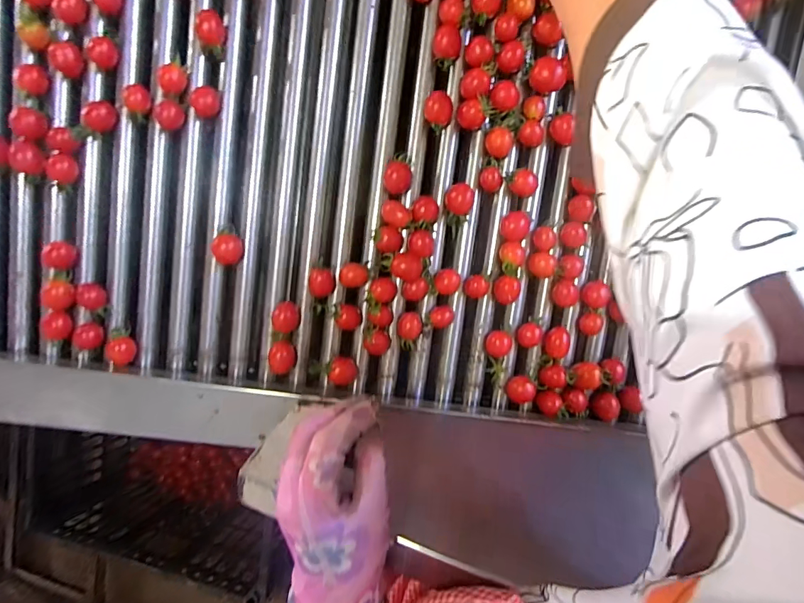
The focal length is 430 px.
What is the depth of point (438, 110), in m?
0.413
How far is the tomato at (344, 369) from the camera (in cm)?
44.5
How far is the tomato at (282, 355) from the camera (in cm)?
44.2
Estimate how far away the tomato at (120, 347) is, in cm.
43.0
